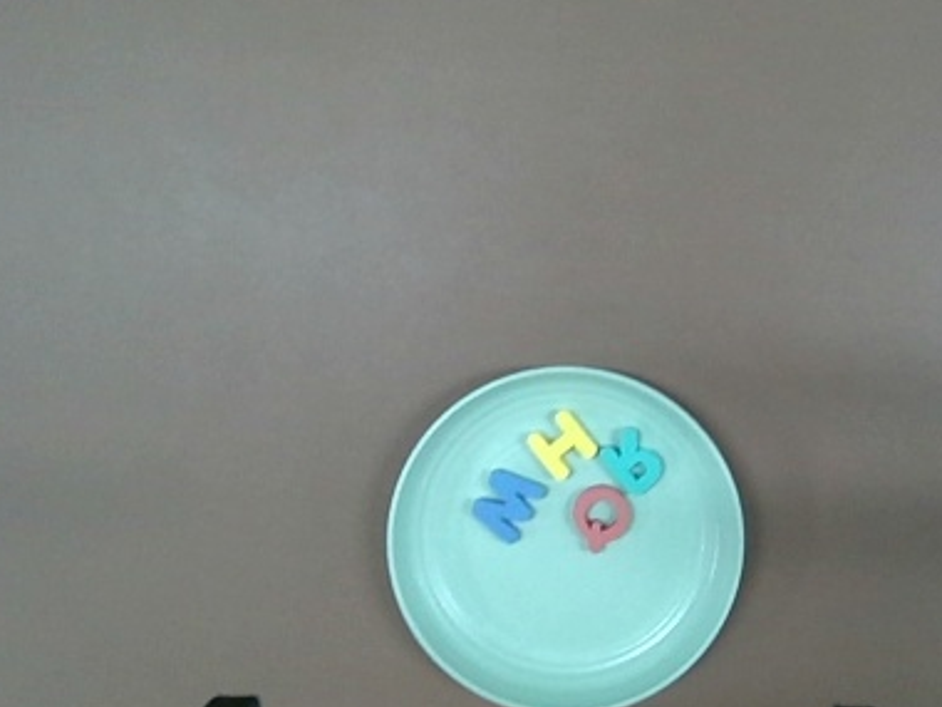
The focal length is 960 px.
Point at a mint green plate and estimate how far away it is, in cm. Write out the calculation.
Location: (546, 626)
Edge pixels: (387, 542), (742, 542)
Size in pixels = 742 - 387 = 355 px
Physical size ≈ 19.9 cm
Distance = focal length · physical size / size in pixels = 960 · 19.9 / 355 = 53.8 cm
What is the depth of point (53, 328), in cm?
54.3
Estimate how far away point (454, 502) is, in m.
0.553
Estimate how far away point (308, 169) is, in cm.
53.9
